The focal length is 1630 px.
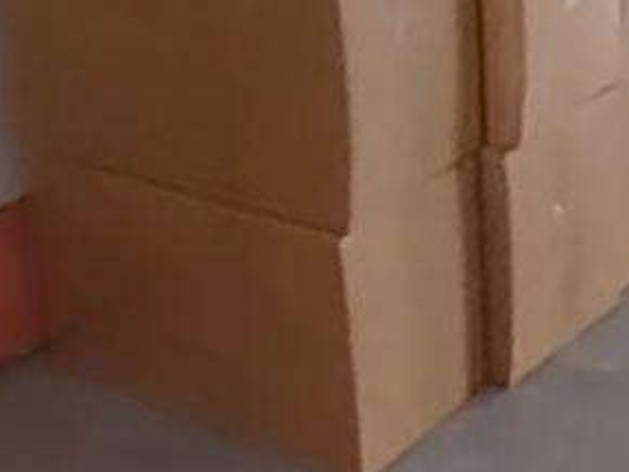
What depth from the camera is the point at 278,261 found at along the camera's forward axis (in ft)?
4.474

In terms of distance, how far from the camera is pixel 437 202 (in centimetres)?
139.0

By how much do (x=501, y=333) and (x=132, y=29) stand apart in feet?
1.431

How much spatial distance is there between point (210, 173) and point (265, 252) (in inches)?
3.13

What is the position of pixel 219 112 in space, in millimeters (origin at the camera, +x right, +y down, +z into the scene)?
(-78, -102, 1353)

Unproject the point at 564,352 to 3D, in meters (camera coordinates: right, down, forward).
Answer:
(0.244, 0.114, 1.582)

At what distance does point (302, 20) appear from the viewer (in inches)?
50.29

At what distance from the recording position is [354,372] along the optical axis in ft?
4.471

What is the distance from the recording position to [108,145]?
1.424 m

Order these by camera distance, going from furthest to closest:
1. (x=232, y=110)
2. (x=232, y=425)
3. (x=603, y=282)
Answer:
1. (x=603, y=282)
2. (x=232, y=425)
3. (x=232, y=110)

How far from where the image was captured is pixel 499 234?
57.58 inches

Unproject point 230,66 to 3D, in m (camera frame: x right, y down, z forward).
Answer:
(-0.068, -0.139, 1.347)

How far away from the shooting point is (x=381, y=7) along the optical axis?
124.9 cm

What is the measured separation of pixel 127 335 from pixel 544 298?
391 millimetres

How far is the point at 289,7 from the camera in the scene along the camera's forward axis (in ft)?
4.238

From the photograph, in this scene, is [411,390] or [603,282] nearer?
[411,390]

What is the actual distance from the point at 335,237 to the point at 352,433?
0.188m

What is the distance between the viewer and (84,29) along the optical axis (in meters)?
1.402

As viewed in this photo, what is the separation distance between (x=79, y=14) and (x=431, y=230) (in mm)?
349

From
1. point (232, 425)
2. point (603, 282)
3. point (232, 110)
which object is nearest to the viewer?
point (232, 110)

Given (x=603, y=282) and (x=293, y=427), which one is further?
(x=603, y=282)

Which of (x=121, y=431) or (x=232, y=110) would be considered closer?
(x=232, y=110)

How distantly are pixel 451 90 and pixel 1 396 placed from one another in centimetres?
52.2
